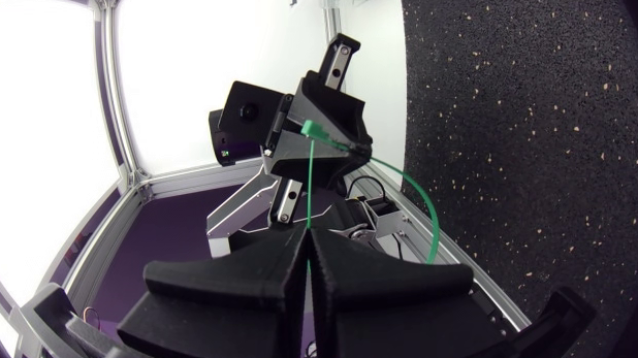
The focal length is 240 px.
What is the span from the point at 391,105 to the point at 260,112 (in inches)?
14.79

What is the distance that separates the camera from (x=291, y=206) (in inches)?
7.20

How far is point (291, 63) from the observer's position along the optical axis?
2.220 feet

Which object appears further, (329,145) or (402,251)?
(402,251)

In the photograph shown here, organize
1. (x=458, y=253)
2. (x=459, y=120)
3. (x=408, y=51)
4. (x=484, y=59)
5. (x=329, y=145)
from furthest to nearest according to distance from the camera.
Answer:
(x=408, y=51) → (x=458, y=253) → (x=459, y=120) → (x=484, y=59) → (x=329, y=145)

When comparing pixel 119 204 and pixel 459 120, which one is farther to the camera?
pixel 119 204

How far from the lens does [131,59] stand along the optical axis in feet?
1.67

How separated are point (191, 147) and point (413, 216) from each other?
2.279 feet

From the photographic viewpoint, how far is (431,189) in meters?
0.39

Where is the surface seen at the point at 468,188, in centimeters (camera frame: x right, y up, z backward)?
(22.0, -1.6, -29.6)

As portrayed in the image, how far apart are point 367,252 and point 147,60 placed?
833 mm

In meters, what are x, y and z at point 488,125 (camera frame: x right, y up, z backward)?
(0.217, 0.065, -0.236)

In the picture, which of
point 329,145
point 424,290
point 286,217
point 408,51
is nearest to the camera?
point 424,290

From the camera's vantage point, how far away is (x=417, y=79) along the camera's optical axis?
353 millimetres

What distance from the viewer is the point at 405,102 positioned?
0.42m

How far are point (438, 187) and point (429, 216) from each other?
0.07 meters

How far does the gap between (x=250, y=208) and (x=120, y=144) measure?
64.4 centimetres

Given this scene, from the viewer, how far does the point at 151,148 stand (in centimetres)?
65.8

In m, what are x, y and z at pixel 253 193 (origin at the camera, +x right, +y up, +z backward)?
(-0.090, -0.020, -0.315)

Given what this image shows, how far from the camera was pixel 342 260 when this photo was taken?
0.203ft

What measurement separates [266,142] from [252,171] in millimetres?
600

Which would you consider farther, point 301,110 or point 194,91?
point 194,91

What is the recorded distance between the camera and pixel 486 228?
266mm
